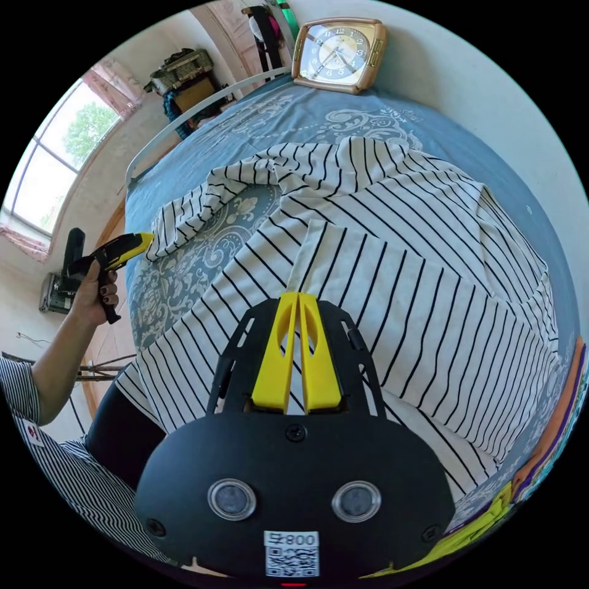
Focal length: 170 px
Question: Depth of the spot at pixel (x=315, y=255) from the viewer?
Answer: Roughly 277 millimetres.

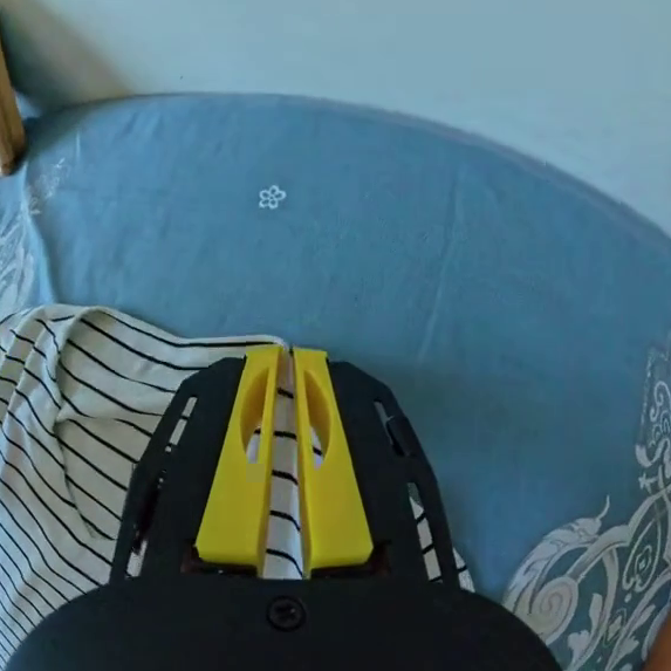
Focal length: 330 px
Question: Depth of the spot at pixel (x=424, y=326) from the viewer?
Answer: Roughly 297 millimetres.

